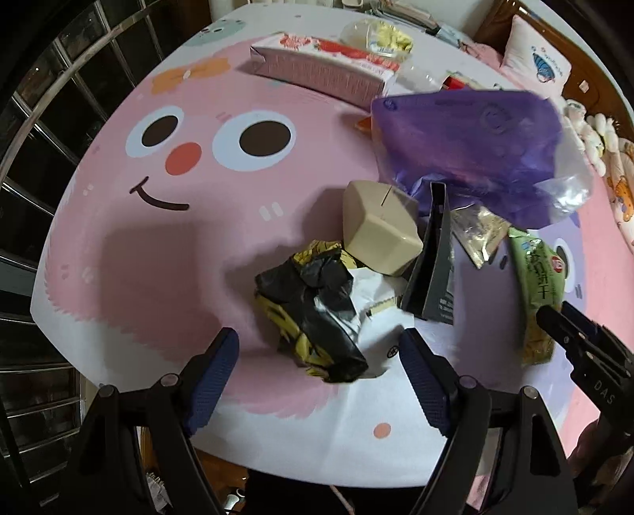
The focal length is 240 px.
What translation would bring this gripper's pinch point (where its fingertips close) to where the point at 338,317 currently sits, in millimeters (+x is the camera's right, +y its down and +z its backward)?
(9, -15, 35)

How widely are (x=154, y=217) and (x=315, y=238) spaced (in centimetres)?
11.9

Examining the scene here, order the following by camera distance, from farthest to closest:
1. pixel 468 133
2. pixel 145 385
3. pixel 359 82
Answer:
pixel 359 82 > pixel 145 385 > pixel 468 133

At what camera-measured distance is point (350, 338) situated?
0.10 m

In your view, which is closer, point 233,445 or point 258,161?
point 233,445

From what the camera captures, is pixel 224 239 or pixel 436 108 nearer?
pixel 436 108

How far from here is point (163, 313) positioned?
0.13m

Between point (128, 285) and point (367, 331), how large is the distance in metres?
0.16

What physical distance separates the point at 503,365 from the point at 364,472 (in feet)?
0.44

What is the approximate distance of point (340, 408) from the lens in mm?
130

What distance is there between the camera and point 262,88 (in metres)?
0.18

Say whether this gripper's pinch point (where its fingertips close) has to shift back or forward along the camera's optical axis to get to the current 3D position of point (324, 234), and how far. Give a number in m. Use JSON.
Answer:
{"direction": "forward", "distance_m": 0.022}

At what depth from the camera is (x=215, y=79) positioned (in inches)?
7.22

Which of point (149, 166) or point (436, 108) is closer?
point (436, 108)

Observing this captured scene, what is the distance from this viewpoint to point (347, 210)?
12.3 cm

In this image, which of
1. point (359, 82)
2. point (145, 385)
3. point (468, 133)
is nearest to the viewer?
point (468, 133)

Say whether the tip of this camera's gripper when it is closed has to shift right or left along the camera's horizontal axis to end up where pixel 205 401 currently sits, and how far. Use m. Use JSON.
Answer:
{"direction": "left", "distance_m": 0.040}

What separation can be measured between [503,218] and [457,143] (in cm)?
5.0

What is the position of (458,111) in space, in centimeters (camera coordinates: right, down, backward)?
(7.7, -8.5, -9.6)

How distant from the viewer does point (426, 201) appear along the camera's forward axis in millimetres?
144

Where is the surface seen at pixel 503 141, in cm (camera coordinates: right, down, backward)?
(9.5, -6.4, -8.4)

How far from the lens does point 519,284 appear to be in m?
0.16

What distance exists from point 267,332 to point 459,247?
0.14m

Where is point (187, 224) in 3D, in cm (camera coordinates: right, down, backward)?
(-8.7, -3.0, -14.8)

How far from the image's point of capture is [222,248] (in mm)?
146

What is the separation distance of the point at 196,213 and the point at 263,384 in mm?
119

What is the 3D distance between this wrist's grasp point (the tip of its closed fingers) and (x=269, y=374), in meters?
0.04
